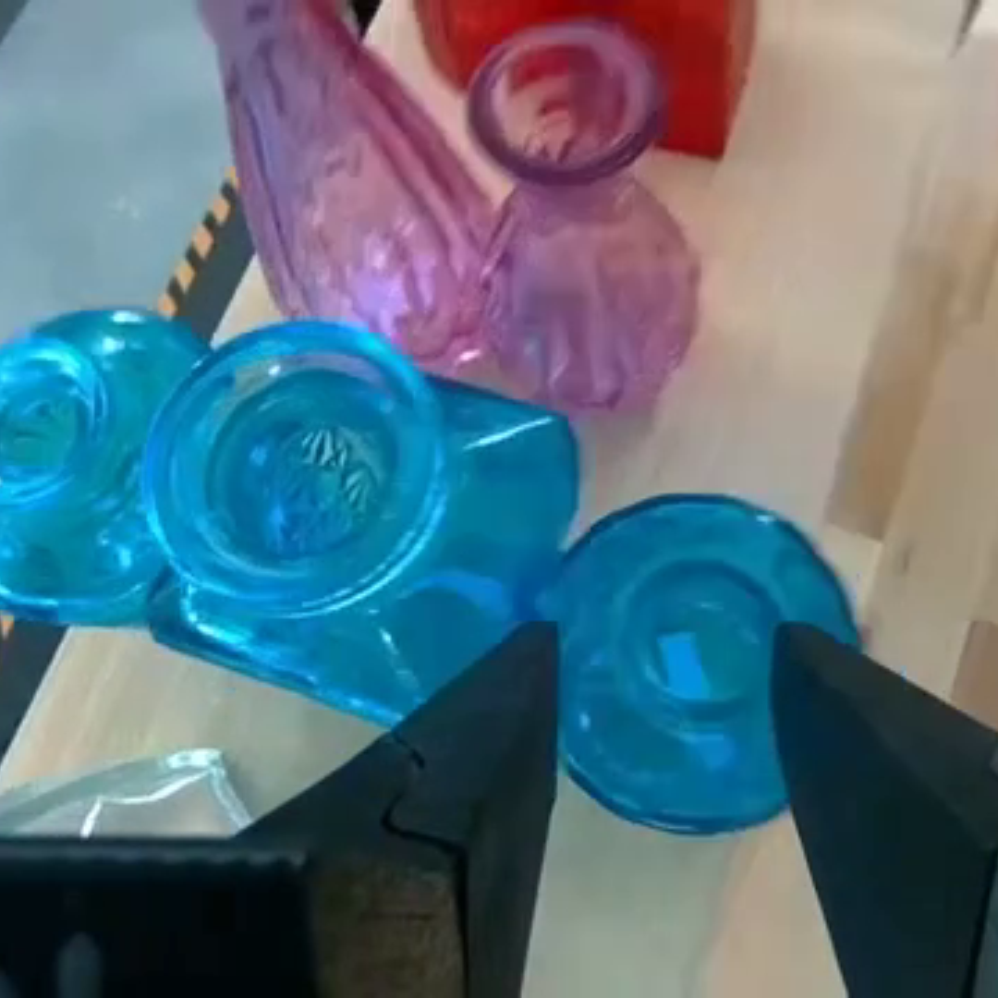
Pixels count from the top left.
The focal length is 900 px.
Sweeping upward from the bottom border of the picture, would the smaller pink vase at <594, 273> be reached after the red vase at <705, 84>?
No
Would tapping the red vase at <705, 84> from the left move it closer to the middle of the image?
No
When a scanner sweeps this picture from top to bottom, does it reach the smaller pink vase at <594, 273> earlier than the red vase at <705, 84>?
No
